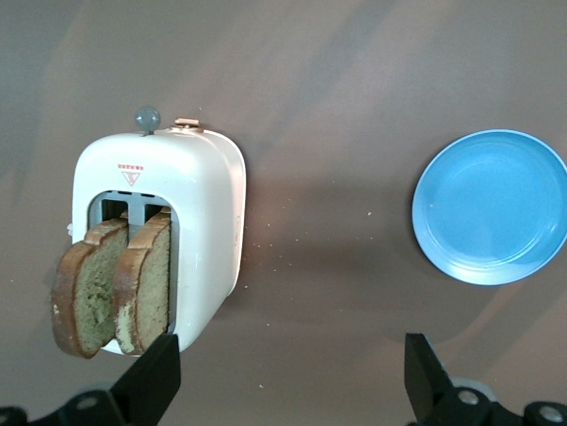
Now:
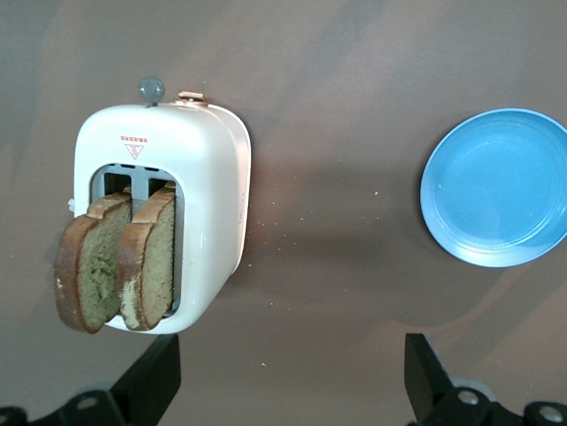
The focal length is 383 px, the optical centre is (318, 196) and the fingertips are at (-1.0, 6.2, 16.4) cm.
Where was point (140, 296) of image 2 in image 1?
[135, 320]
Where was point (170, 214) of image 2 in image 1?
[166, 239]
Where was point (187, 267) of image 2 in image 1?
[182, 290]
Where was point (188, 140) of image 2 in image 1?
[183, 167]
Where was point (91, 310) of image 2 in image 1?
[87, 335]
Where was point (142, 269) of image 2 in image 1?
[137, 294]
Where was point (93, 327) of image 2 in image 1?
[88, 352]
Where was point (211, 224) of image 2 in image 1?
[205, 247]
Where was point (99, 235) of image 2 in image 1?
[96, 260]
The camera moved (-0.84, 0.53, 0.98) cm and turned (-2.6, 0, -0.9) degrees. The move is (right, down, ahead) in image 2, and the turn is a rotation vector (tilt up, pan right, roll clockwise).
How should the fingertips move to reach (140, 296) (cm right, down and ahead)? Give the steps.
In image 1: (135, 320)
Lens distortion: small
Corrected for the turn = (135, 320) rotated by (2.6, 0, 0.9) degrees = (136, 298)
Disparity in x = 136 - 140 = -4 px, too small to triangulate
Depth ≈ 29.2 cm
Right of the camera = (x - centre x) × depth / focal length = (140 - 318) × 29.2 / 383 = -13.6 cm
Down from the camera = (y - centre y) × depth / focal length = (296 - 196) × 29.2 / 383 = 7.6 cm
From the fingertips = (right, down, depth) - fingertips = (-13.6, 7.6, 29.2) - (-1.0, 6.2, 16.4) = (-12.6, 1.4, 12.8) cm
Between the fingers? no
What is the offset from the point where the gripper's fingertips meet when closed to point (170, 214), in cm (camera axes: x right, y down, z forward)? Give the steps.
In image 1: (166, 239)
Lens distortion: small
Corrected for the turn = (166, 239) rotated by (2.6, 0, 0.9) degrees = (166, 219)
Disparity in y = 219 - 214 = 5 px, too small to triangulate
Depth ≈ 34.1 cm
Right of the camera = (x - centre x) × depth / focal length = (170 - 318) × 34.1 / 383 = -13.2 cm
Down from the camera = (y - centre y) × depth / focal length = (214 - 196) × 34.1 / 383 = 1.6 cm
From the fingertips = (right, down, depth) - fingertips = (-13.2, 1.6, 34.1) - (-1.0, 6.2, 16.4) = (-12.2, -4.6, 17.7) cm
Between the fingers? no
